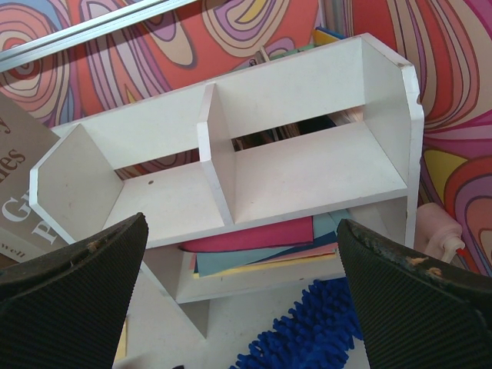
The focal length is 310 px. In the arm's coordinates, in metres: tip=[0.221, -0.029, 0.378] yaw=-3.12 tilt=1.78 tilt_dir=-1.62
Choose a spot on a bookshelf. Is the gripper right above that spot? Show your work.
Bookshelf: at (359, 167)
Where the gripper would land: (294, 347)
Gap right in the picture ≈ 0.100 m
Gap up in the picture ≈ 0.185 m
Picture right, in the arm's axes = (cos(yaw), sin(yaw)) = (cos(-3.12), sin(-3.12)) = (-1.000, -0.022)
Picture up, in the arm's axes = (-sin(yaw), cos(yaw)) = (0.022, -1.000)
Move = gap right × picture right + gap up × picture up = 0.100 × (-1.000, -0.022) + 0.185 × (0.022, -1.000) = (-0.096, -0.187) m
Target = tip + move = (0.221, -0.029) + (-0.096, -0.187) = (0.125, -0.216) m
Distance to move = √((-0.096)² + (-0.187)²) = 0.210 m
Lined up (within 0.02 m)? 0.210 ≥ 0.02, so no
